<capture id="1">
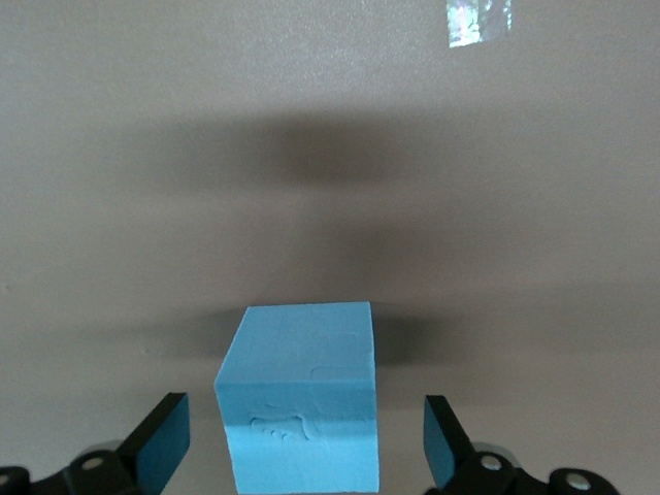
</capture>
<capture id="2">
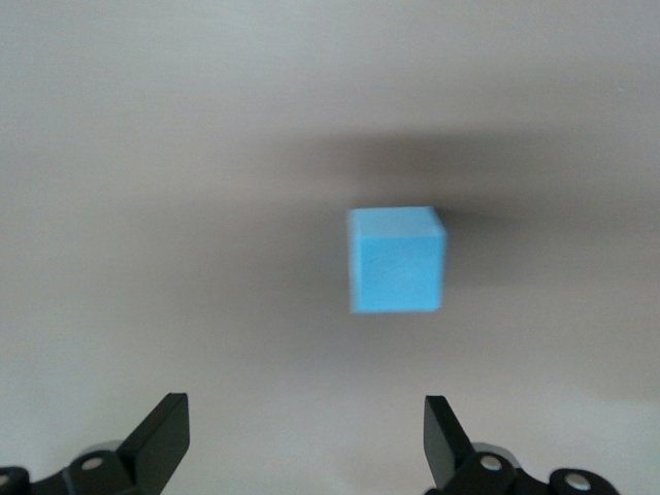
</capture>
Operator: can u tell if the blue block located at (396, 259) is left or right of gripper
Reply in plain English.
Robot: I'd say right.
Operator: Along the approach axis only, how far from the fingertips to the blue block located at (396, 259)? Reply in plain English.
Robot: Around 80 mm to go.
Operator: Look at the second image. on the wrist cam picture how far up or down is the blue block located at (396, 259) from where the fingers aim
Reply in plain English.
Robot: About 51 mm up.
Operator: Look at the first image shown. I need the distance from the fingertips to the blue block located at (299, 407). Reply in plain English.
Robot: 25 mm, roughly.
